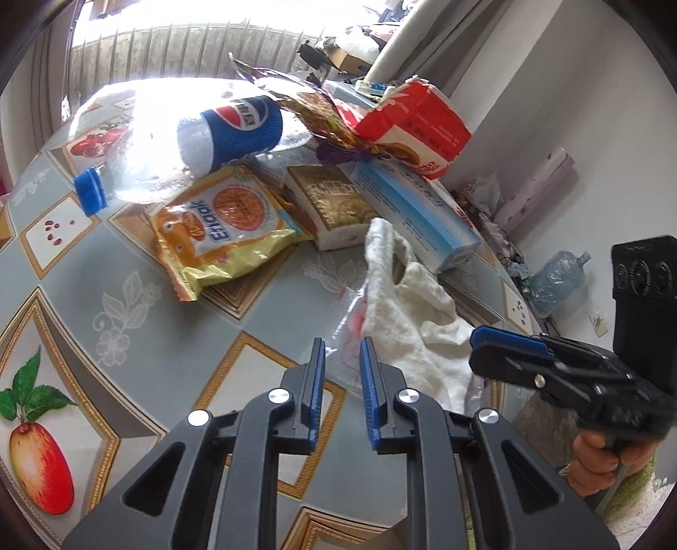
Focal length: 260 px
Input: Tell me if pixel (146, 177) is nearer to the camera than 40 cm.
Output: yes
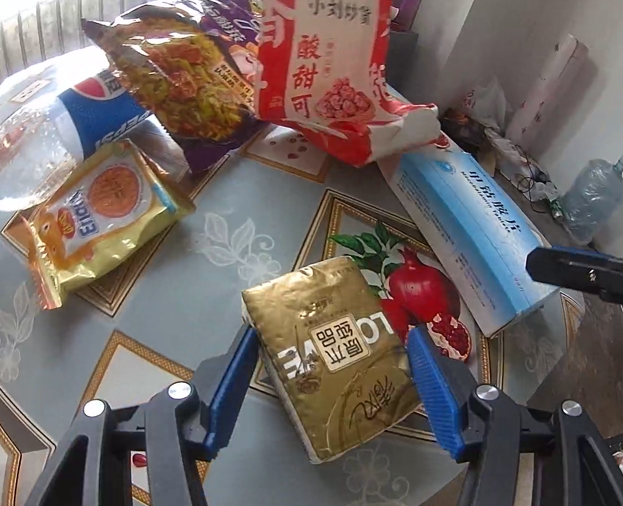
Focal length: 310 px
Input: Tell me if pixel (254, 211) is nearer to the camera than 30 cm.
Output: yes
